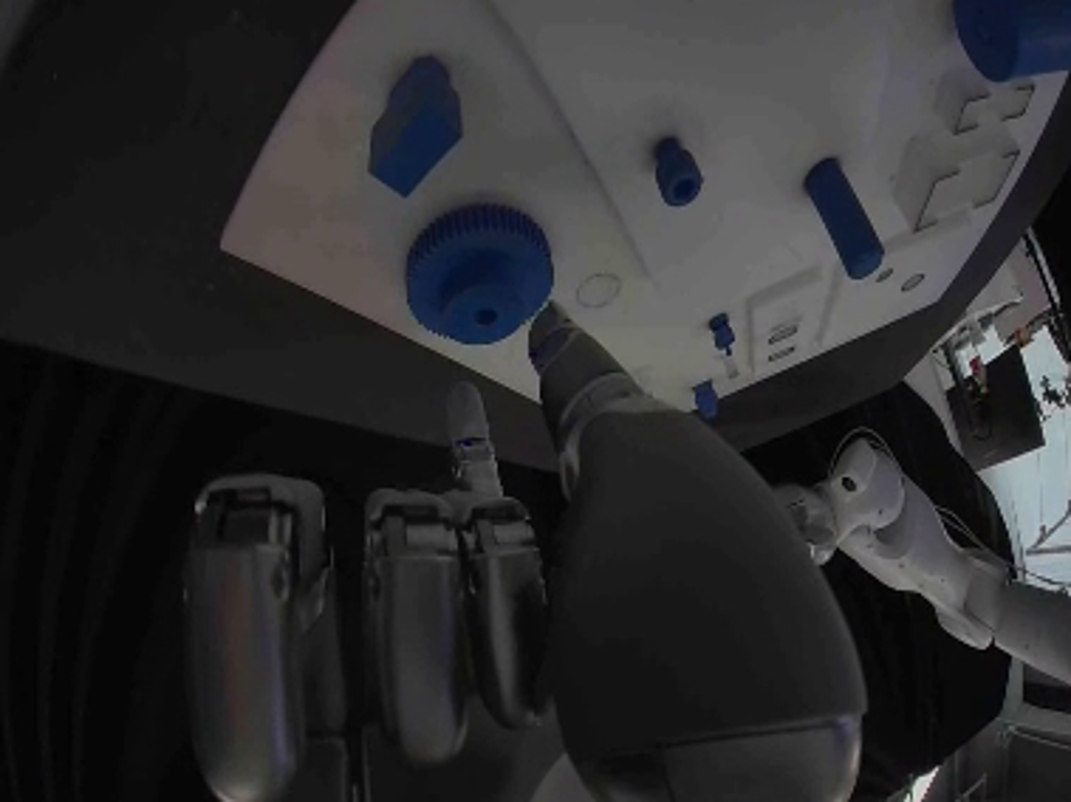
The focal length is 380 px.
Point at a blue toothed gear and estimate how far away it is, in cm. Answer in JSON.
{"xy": [478, 272], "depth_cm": 12.9}
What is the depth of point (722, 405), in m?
0.421
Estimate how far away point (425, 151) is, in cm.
7.4
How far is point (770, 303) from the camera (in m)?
0.215
